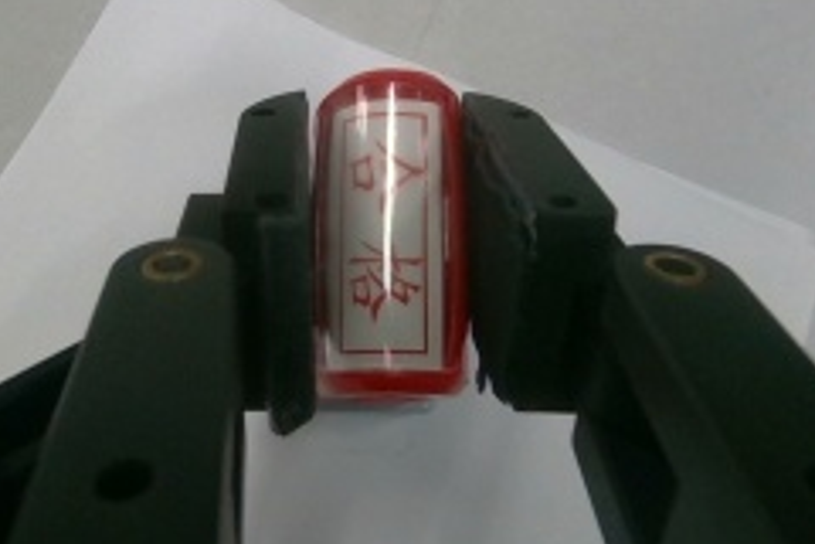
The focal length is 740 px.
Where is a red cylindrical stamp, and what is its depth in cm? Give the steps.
Position in the image: (388, 124)
Edge pixels: (385, 72), (395, 395)
Apparent span = √((395 - 385)² + (395 - 72)²) = 323 px
Physical span ≈ 4.6 cm
Depth = focal length × physical span / apparent span = 740 × 4.6 / 323 = 10.5 cm
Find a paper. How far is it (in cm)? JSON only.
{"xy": [426, 525], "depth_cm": 12.9}
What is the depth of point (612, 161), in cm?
15.2
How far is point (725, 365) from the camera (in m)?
0.07
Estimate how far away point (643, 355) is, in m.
0.07
